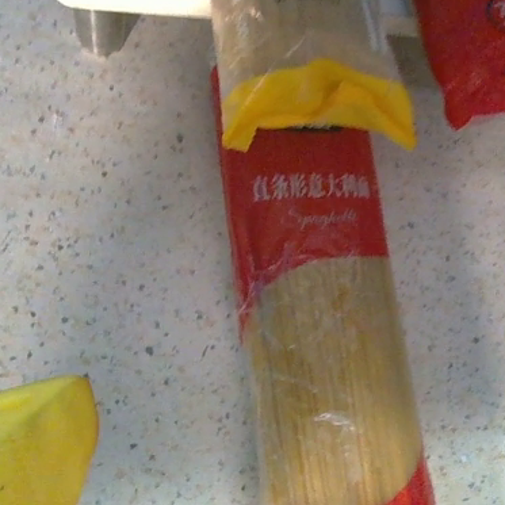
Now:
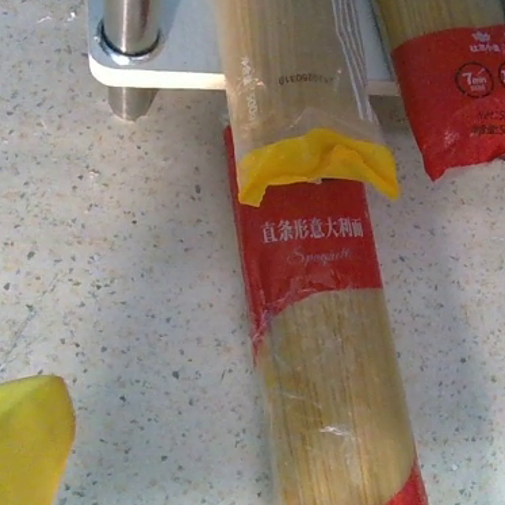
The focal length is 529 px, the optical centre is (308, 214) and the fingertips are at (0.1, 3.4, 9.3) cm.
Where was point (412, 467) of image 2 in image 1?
[418, 460]
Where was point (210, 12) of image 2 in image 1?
out of view
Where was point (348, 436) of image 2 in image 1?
[346, 425]
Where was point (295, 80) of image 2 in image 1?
out of view
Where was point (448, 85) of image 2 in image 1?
[478, 17]
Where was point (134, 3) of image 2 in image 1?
out of view
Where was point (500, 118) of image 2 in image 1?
out of view
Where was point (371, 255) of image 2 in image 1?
[377, 219]
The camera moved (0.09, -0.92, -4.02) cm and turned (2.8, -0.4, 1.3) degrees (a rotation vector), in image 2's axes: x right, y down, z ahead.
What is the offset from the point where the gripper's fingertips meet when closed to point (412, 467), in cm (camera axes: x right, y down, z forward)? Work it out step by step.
Same point in image 1: (418, 460)
Lens distortion: small
Without the rotation = (418, 460) rotated by (-2.8, 0.4, -1.3) degrees = (431, 490)
Parallax in y = 490 - 467 = 23 px
Pixels from centre = 490 - 214 = 276 px
Depth = (focal length · move down - pixels from centre · move ahead) / parallax = (529 · (-0.92) - 276 · (-4.02)) / 23 = (-486.68 - (-1109.52)) / 23 = 622.84 / 23 = 27.1 cm
Right of the camera ≈ 5.4 cm
Down from the camera ≈ 13.1 cm
From the fingertips = (right, down, depth) - fingertips = (5.4, 13.1, 27.1) - (0.1, 3.4, 9.3) = (5.3, 9.7, 17.8) cm
Between the fingers? no
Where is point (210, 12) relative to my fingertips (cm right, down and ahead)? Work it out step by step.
Same point in image 1: out of view, so can't triangulate
Depth by eye ≈ 27.5 cm
Right of the camera = (x - centre x) · depth / focal length = (210 - 308) · 27.5 / 529 = -5.1 cm
Down from the camera = (y - centre y) · depth / focal length = (12 - 214) · 27.5 / 529 = -10.5 cm
From the fingertips = (right, down, depth) - fingertips = (-5.1, -10.5, 27.5) - (0.1, 3.4, 9.3) = (-5.2, -13.9, 18.2) cm
Between the fingers? no
